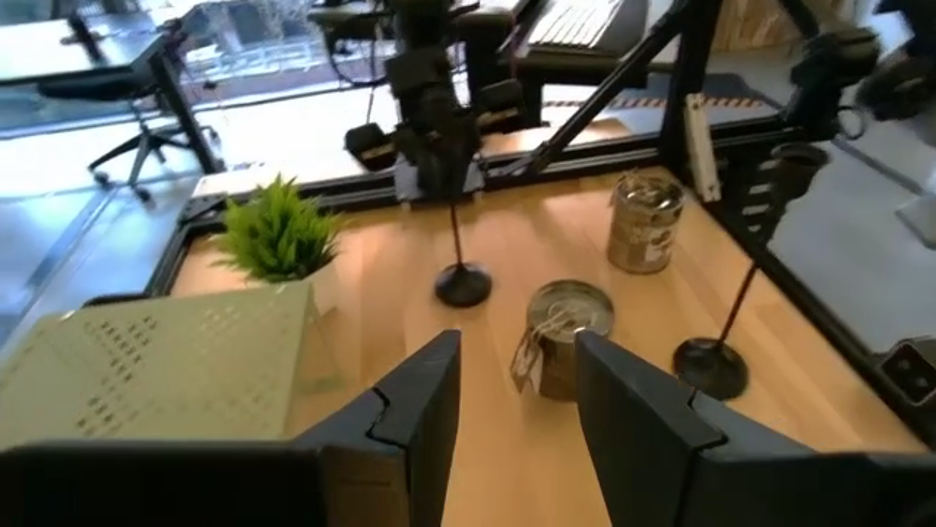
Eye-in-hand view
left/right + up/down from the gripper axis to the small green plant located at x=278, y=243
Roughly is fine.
left by 0.20 metres and down by 0.08 metres
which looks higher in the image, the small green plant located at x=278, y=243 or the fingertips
the small green plant located at x=278, y=243
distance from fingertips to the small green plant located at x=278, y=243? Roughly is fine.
0.41 metres
